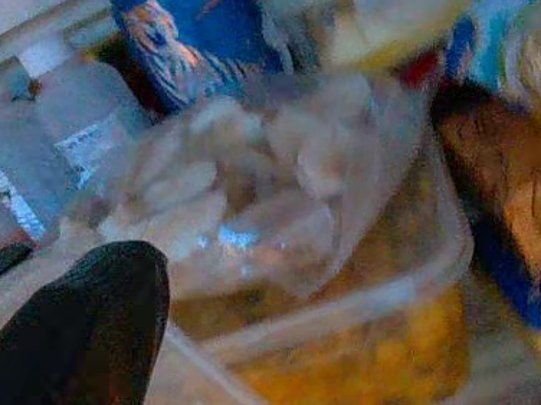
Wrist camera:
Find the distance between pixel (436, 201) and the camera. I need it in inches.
Along the camera's viewing axis, pixel (436, 201) is 6.5 inches out.
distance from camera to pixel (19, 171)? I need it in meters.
Seen from the camera, pixel (19, 171) lies at a depth of 0.283 meters.
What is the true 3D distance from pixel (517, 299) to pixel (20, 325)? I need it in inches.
From pixel (517, 299) to pixel (20, 325) it is 5.6 inches.
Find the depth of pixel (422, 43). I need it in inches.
In camera coordinates, pixel (422, 43) has a depth of 8.8 inches.
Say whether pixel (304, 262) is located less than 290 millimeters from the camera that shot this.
Yes.
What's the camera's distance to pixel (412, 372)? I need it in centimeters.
The camera is separated from pixel (412, 372) by 17.0 centimeters.
